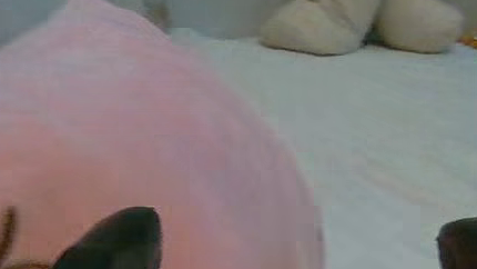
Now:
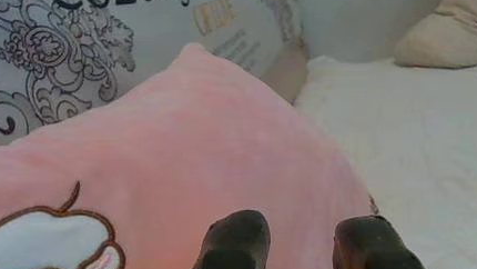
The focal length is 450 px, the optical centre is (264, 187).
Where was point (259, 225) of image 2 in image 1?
on the gripper
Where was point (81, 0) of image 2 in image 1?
out of view
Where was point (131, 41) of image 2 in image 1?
out of view
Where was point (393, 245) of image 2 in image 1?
on the gripper
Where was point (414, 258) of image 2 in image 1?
on the gripper
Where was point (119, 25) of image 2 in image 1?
out of view
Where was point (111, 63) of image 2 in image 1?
out of view
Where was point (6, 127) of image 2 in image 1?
out of view
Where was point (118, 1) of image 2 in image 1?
out of view
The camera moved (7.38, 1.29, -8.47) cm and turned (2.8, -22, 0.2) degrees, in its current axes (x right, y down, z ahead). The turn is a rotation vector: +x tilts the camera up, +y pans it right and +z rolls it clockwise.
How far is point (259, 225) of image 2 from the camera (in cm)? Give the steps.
Same point in image 1: it moves with the camera, so can't triangulate
Estimated depth ≈ 10.1 cm
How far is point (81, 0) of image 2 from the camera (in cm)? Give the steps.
Same point in image 1: out of view, so can't triangulate
Estimated depth ≈ 40.2 cm
